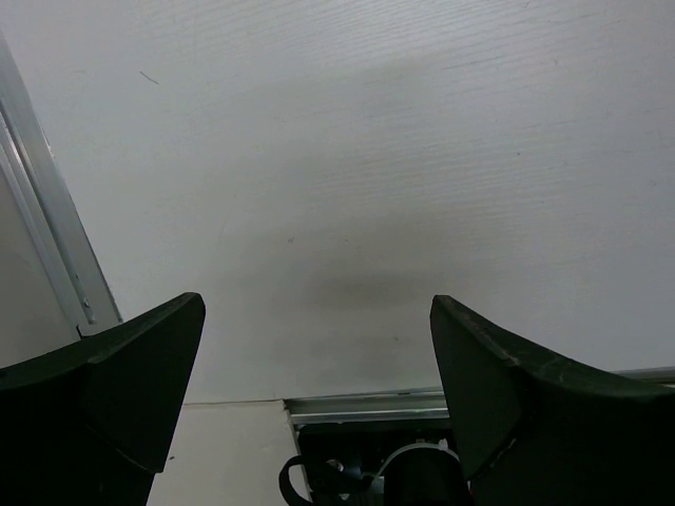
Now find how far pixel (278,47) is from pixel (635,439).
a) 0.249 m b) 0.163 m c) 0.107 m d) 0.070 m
a
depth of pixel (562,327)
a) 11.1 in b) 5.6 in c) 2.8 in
a
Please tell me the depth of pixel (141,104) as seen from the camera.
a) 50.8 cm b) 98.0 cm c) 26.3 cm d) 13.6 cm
c
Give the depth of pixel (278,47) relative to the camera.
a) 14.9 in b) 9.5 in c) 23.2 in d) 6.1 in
b
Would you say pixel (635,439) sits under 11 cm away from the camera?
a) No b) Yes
b
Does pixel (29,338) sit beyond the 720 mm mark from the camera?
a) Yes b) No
b
